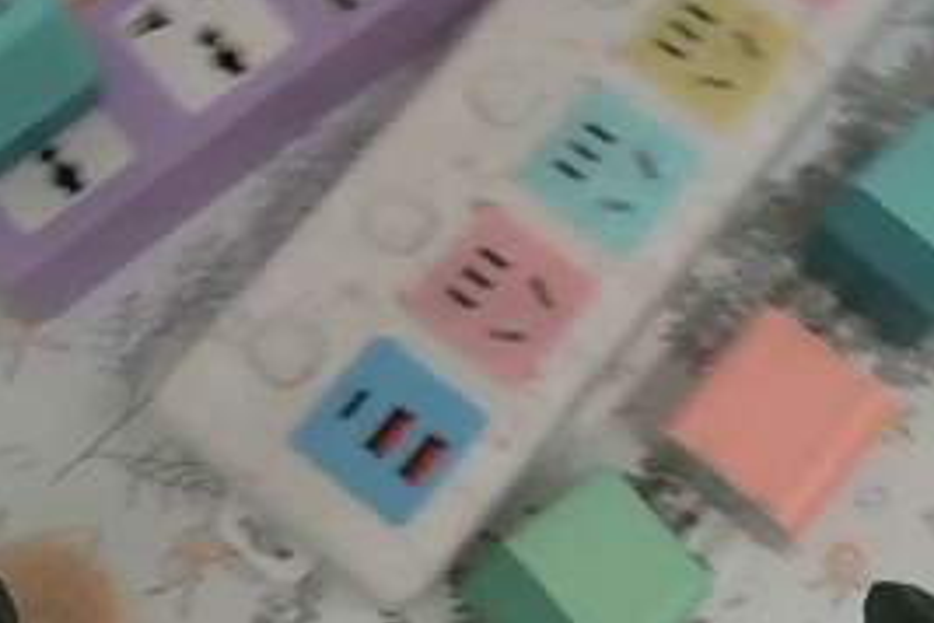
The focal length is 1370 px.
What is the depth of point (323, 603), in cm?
33.9
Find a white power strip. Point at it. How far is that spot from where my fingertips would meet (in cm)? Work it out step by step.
Where the fingertips would meet: at (431, 606), depth: about 14.9 cm
White power strip: at (522, 218), depth: about 33.0 cm
Forward = object depth - fingertip depth = 33.0 - 14.9 = 18.1 cm
Right of the fingertips: about 2.3 cm
Down from the fingertips: about -7.0 cm
Straight-line distance = sqrt(forward^2 + right^2 + down^2) = sqrt(18.1^2 + 2.3^2 + (-7.0)^2) = 19.5 cm
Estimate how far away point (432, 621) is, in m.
0.338
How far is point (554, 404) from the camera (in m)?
0.319
